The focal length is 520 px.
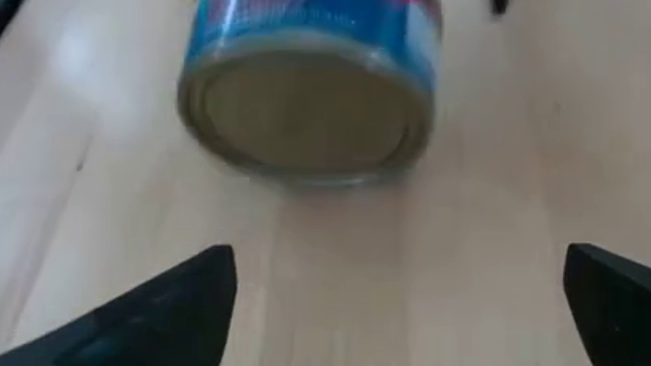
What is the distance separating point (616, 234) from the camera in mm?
162

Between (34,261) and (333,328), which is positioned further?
(34,261)

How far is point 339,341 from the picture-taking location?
164 millimetres

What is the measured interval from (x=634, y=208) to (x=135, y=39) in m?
0.248

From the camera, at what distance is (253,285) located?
0.182 m

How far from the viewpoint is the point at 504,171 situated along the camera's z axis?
0.185 metres

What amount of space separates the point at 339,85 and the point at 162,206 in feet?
0.332

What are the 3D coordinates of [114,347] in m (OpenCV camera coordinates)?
(-0.027, 0.021, 0.067)

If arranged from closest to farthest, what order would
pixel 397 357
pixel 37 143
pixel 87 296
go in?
pixel 397 357, pixel 87 296, pixel 37 143

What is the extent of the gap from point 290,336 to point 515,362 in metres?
0.070

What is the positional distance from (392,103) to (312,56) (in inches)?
1.09

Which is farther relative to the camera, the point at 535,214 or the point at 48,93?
the point at 48,93

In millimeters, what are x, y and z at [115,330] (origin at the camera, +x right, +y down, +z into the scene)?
(-28, 20, 71)

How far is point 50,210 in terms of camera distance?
22.3 centimetres

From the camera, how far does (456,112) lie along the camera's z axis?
205 mm

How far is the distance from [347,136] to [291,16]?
4.3 centimetres

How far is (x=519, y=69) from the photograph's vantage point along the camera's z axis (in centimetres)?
21.0

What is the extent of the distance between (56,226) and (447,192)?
158mm

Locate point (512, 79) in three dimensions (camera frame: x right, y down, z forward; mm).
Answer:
(76, -42, 208)

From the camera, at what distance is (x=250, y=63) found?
14.3 cm

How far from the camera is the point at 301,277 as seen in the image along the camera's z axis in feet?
0.588

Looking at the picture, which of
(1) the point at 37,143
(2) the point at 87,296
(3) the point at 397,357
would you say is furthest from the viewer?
(1) the point at 37,143

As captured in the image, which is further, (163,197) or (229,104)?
(163,197)
